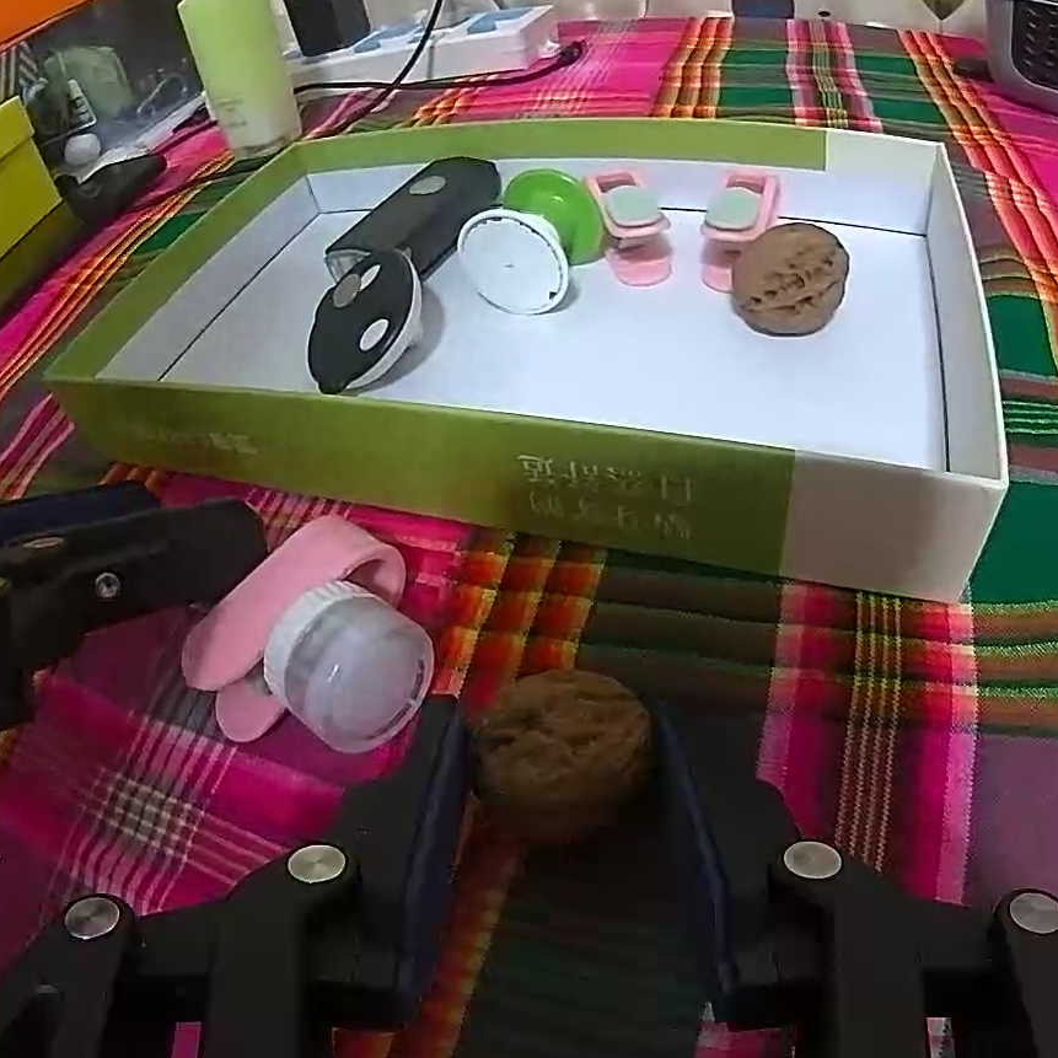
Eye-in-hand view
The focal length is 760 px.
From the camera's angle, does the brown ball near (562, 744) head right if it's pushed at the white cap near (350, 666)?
No
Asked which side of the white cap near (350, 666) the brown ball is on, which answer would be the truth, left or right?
Right
